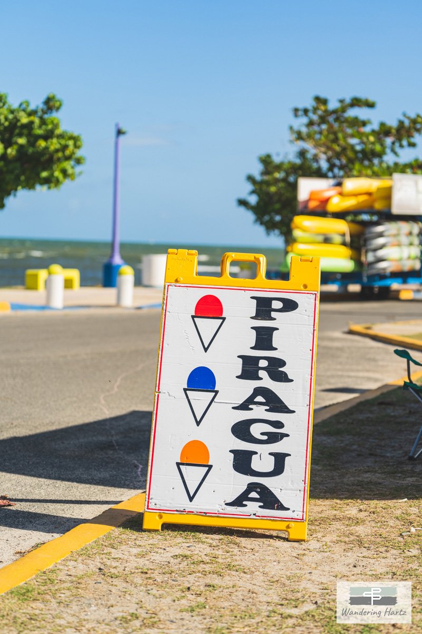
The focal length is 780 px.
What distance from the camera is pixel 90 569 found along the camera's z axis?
12.2 ft

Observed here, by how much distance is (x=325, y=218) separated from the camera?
25.9 meters

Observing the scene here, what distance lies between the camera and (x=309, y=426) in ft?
13.9

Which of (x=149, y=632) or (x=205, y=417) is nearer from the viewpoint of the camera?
(x=149, y=632)

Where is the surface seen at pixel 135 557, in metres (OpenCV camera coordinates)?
(-0.38, 1.20, 3.92)

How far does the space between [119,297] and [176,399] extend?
17.3 metres

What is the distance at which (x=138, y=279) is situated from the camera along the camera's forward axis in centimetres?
5591

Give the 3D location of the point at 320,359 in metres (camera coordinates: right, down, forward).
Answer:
(1.71, 0.66, 12.21)

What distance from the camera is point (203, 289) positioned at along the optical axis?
4.40 metres

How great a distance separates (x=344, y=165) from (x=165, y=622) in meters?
32.8

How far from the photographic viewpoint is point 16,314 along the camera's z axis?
18.8 meters

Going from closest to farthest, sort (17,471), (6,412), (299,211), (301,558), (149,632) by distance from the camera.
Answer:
(149,632), (301,558), (17,471), (6,412), (299,211)

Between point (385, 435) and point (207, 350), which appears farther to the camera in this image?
point (385, 435)

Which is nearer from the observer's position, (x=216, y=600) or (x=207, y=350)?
(x=216, y=600)

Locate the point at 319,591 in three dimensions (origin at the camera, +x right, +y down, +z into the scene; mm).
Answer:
(489, 1231, 3527)

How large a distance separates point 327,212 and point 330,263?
2253mm

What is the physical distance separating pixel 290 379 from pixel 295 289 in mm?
498

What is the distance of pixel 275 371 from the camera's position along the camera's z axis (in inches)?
170

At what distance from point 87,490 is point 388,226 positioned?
22.1m

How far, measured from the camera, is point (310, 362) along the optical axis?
4.30 meters

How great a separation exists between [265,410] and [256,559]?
2.58 ft

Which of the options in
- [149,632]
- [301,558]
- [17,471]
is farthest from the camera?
[17,471]

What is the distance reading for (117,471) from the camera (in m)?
5.91
